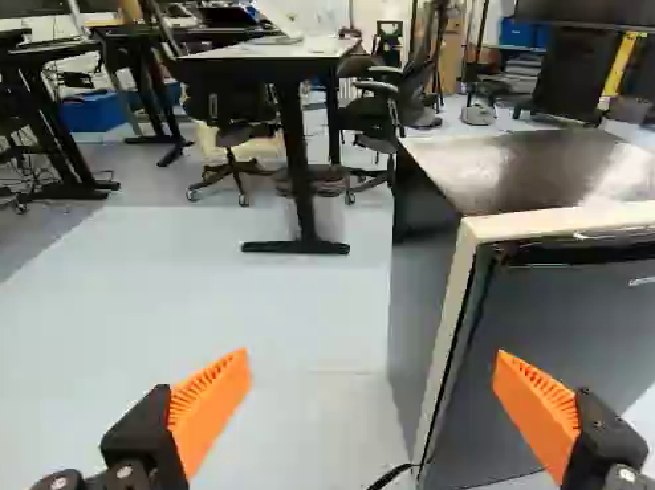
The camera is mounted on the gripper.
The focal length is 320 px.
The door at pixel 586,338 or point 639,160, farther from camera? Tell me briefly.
Point 639,160 is further away.
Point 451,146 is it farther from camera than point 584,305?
yes
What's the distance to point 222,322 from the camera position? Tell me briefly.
It's about 137.0 centimetres away.
